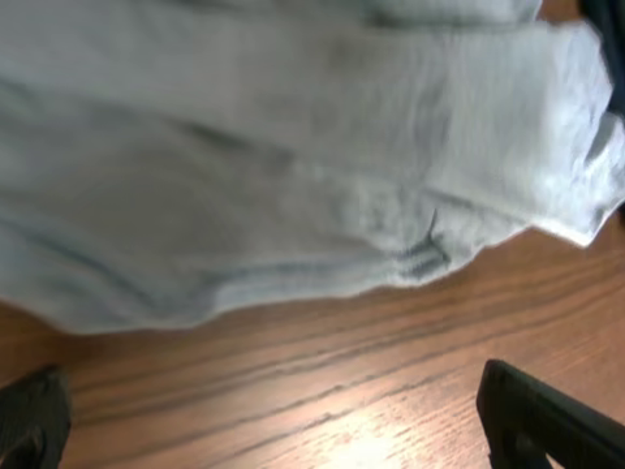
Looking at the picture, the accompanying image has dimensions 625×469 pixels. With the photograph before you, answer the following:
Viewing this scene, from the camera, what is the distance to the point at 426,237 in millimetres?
191

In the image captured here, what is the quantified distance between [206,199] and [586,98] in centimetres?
24.2

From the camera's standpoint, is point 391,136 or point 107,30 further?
point 391,136

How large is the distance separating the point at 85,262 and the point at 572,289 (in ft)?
0.840

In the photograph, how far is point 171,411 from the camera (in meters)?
0.125

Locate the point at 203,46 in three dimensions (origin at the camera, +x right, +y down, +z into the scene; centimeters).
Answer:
(-3.8, -6.6, 14.6)

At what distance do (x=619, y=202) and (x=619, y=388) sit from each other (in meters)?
0.114

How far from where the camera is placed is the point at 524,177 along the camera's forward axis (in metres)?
0.205

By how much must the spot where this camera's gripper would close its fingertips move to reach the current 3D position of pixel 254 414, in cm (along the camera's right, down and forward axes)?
(-1.0, 2.6, 4.5)

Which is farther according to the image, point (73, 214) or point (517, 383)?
point (73, 214)

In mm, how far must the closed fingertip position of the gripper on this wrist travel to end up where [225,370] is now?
47

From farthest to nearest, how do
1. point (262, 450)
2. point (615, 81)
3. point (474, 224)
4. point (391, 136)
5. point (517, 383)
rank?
1. point (615, 81)
2. point (474, 224)
3. point (391, 136)
4. point (262, 450)
5. point (517, 383)

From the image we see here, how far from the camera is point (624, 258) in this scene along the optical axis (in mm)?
293

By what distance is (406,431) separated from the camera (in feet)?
0.571

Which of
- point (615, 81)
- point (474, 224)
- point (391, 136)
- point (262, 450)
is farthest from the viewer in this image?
point (615, 81)

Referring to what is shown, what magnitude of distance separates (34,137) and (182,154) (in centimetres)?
4.3

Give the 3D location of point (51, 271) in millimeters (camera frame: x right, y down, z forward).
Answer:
(-73, 10, 112)

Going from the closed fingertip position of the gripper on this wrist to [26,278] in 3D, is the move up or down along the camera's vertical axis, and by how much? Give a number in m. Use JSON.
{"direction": "up", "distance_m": 0.022}

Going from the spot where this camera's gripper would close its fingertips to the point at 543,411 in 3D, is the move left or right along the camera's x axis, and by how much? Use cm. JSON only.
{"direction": "right", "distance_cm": 4.9}

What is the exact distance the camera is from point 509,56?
0.613 ft

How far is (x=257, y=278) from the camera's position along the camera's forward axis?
0.146 m

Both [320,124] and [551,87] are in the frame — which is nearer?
[320,124]

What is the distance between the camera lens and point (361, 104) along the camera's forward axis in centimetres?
15.7

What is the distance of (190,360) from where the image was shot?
0.427ft

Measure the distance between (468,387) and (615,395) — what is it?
134mm

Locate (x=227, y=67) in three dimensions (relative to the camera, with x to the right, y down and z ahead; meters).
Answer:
(-0.031, -0.060, 0.150)

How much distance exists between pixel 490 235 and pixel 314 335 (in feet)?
0.348
